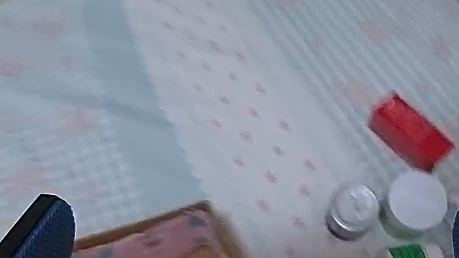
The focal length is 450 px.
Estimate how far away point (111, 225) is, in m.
0.472
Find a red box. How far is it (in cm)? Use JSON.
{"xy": [397, 122], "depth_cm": 54.0}
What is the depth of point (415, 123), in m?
0.537
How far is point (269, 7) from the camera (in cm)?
72.5
